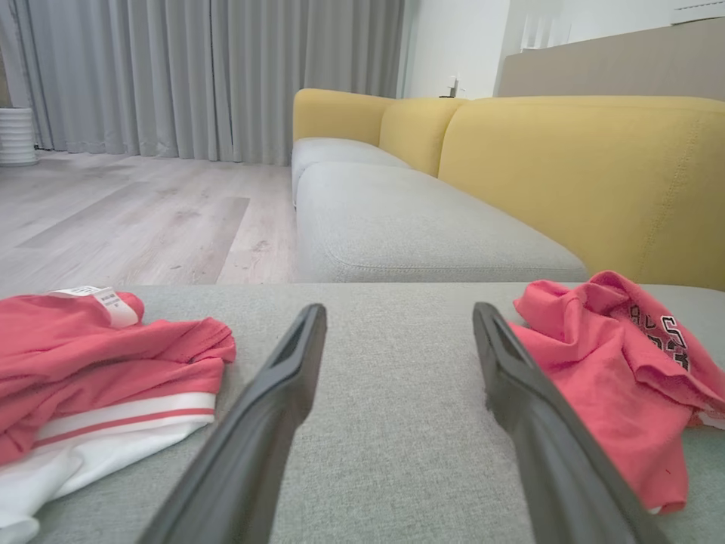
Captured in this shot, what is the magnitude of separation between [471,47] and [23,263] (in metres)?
2.20

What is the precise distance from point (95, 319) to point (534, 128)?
107.2 centimetres

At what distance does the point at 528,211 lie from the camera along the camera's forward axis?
3.237ft

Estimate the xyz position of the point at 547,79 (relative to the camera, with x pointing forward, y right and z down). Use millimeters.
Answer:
(1398, 723, -756)

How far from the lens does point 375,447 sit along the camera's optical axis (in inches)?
8.57

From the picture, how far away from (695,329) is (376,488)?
1.387 feet

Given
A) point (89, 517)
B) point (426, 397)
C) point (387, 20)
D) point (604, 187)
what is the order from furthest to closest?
point (387, 20) → point (604, 187) → point (426, 397) → point (89, 517)

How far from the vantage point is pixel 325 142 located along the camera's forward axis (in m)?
2.25

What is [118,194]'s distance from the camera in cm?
214.5

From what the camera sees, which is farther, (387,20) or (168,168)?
(387,20)

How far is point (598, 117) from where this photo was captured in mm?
792

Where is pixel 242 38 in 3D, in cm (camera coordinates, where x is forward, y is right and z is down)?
(314.0, -97.1, -190.2)

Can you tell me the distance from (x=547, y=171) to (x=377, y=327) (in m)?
0.81

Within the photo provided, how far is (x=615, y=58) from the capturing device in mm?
1077

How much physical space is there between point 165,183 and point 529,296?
266.5cm

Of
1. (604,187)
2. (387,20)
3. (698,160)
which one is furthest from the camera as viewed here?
(387,20)

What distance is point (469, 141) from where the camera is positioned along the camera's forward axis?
4.521 ft

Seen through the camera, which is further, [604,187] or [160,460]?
[604,187]

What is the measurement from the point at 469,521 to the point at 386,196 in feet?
2.73

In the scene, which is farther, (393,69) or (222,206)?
(393,69)

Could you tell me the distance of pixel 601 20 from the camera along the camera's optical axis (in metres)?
1.44

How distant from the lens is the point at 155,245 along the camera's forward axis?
1499 mm

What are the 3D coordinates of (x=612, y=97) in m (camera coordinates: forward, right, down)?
(0.811, 0.583, -0.409)
